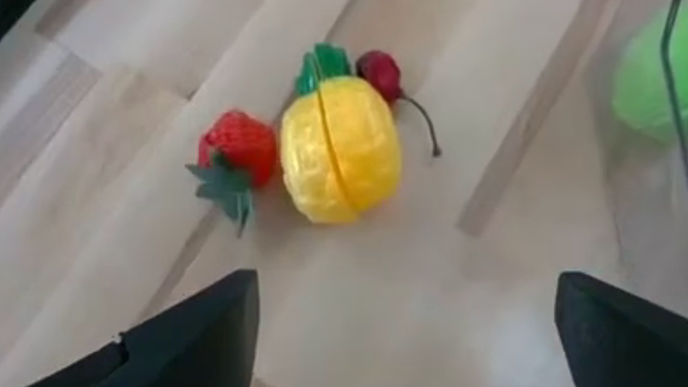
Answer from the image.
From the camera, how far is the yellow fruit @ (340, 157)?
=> Roughly 20.8 cm
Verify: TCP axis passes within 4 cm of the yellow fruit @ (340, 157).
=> Yes
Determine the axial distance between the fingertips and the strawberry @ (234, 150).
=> Roughly 12.2 cm
